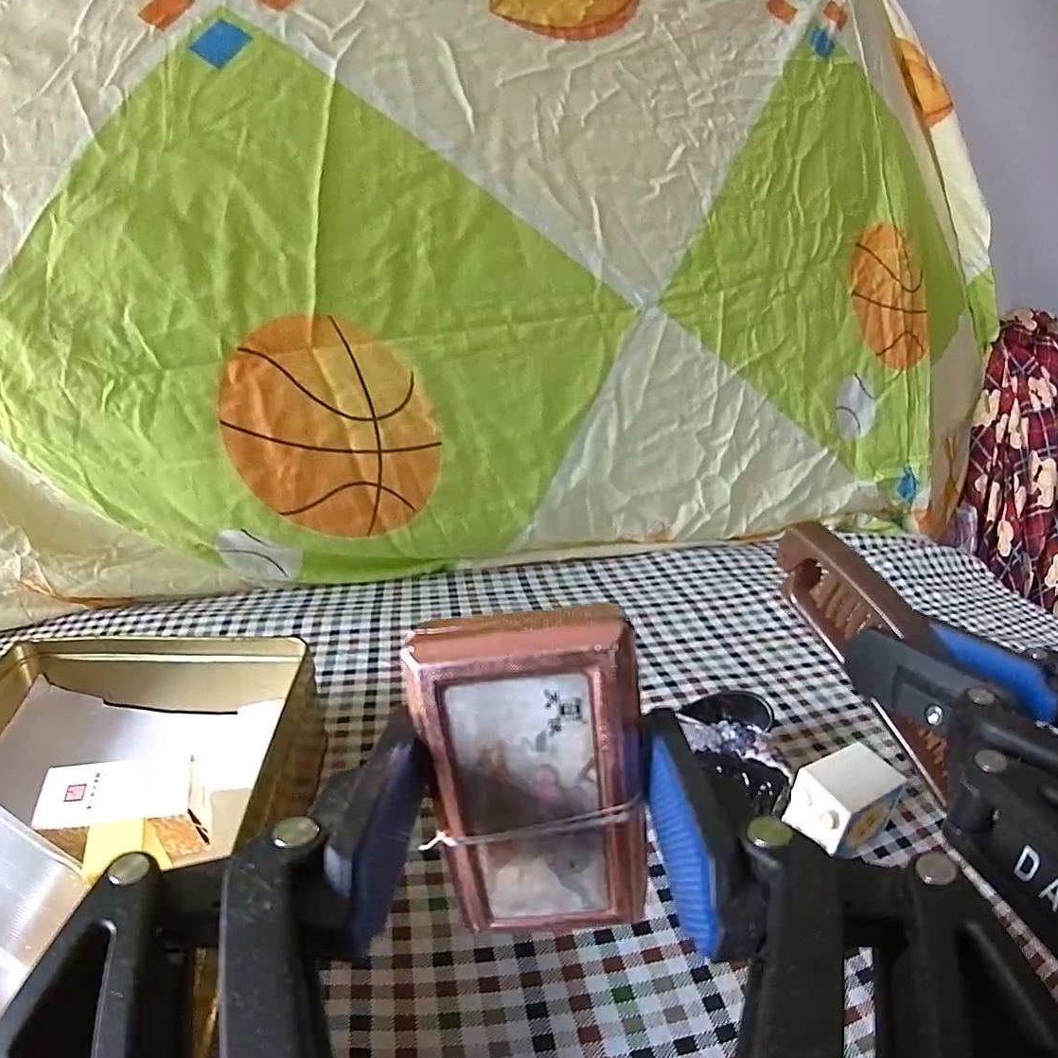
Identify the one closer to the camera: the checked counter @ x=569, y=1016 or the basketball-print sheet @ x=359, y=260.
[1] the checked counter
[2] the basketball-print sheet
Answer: [1] the checked counter
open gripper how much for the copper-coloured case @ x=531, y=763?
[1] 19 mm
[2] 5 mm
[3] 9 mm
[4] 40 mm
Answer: [4] 40 mm
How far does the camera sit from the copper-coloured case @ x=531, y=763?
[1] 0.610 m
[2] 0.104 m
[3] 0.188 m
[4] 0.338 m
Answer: [2] 0.104 m
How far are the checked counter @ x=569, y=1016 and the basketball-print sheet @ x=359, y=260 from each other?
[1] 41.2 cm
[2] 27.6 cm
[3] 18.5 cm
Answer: [1] 41.2 cm
